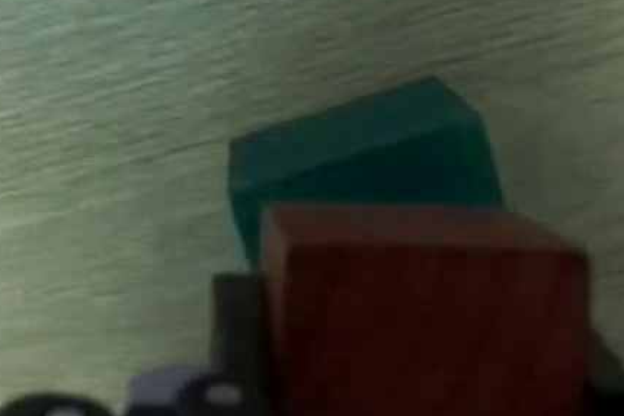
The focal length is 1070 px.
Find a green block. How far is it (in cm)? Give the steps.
Position in the image: (360, 149)
Edges: (227, 193), (487, 138)
Apparent size = √((487 − 227)² + (193 − 138)²) = 266 px
Physical size ≈ 4.9 cm
Distance from the camera = focal length × physical size ÷ apparent size = 1070 × 4.9 ÷ 266 = 19.7 cm
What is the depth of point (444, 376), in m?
0.14
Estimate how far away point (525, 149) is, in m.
0.25
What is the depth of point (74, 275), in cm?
26.3
